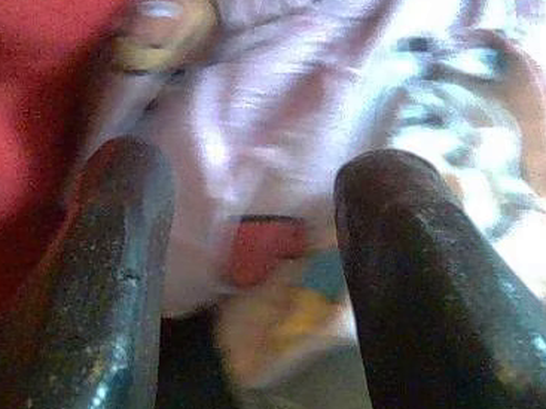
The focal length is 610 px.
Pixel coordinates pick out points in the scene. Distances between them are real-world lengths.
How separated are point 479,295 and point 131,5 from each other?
0.857 ft

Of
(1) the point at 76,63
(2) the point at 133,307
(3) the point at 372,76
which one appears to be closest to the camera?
(2) the point at 133,307

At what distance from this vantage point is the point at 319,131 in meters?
0.344

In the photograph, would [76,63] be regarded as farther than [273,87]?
No

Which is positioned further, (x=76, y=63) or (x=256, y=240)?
(x=256, y=240)

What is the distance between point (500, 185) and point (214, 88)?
0.594 feet

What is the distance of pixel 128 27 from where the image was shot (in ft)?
0.940

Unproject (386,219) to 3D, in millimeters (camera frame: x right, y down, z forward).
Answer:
(15, 2, 86)

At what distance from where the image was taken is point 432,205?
0.084 m

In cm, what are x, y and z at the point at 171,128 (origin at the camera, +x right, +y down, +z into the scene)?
(-5.7, -4.2, 32.7)

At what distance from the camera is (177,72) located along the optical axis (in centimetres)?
32.6

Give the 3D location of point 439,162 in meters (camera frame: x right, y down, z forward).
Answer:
(0.096, -0.025, 0.362)

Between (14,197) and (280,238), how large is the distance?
144mm

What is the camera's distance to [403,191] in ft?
0.294

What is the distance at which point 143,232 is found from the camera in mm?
73

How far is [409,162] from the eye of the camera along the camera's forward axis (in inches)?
3.92

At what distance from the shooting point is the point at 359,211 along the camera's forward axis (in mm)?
96

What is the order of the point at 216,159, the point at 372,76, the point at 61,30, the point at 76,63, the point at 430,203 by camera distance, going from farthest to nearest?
the point at 372,76
the point at 216,159
the point at 76,63
the point at 61,30
the point at 430,203

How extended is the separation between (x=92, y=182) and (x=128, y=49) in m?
0.221

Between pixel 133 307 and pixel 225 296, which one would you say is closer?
pixel 133 307

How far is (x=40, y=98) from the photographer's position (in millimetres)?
272

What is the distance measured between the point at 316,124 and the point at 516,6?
306 mm

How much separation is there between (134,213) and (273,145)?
26.6cm
